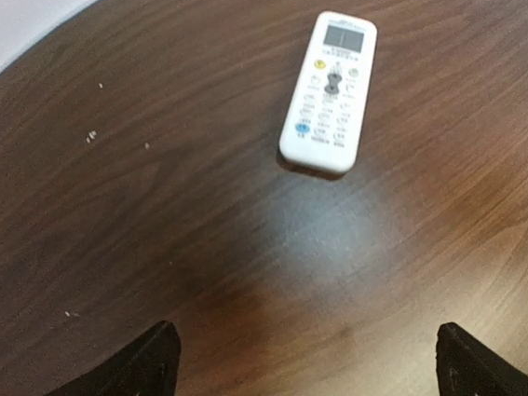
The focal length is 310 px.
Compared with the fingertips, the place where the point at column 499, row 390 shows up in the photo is lower.
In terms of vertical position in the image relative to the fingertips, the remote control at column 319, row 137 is further up.
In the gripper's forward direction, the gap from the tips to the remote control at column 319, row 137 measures 12.9 cm.
